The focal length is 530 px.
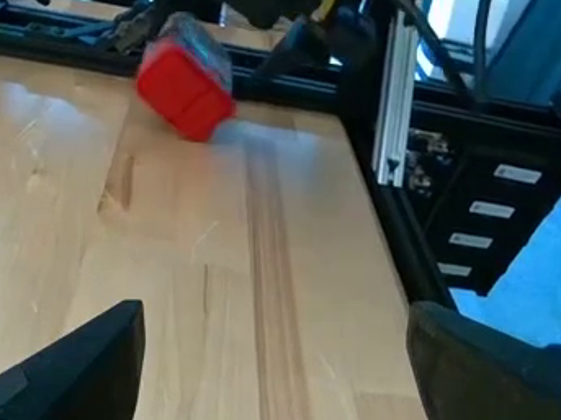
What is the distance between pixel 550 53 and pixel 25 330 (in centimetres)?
284.0

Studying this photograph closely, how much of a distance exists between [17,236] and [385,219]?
24.6 centimetres

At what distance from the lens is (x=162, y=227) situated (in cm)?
31.4

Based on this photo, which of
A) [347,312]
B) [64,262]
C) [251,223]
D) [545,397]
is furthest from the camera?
[251,223]

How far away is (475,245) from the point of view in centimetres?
59.1

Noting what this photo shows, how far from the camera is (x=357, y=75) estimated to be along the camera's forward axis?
47.9cm

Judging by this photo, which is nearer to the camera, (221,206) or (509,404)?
(509,404)

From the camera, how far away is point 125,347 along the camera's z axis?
86 millimetres

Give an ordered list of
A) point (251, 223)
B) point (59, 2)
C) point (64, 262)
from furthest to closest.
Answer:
1. point (59, 2)
2. point (251, 223)
3. point (64, 262)

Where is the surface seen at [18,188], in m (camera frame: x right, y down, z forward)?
(-0.159, -0.013, 0.306)

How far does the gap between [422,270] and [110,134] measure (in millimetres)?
235

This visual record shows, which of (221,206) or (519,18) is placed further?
(519,18)

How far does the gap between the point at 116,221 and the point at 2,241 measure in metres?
0.07

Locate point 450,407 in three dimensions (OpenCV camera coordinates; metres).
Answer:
(0.028, 0.033, 0.091)

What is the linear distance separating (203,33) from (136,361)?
0.37m

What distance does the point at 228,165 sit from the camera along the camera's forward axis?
0.39 meters

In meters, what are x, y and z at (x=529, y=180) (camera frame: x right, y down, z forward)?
(0.238, -0.028, 0.547)

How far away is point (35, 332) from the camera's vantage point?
232 mm

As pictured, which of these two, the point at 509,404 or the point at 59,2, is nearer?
the point at 509,404

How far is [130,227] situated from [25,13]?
291 millimetres

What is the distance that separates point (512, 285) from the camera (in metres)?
1.78

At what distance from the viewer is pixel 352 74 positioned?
482 millimetres

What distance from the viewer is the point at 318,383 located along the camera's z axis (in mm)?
256
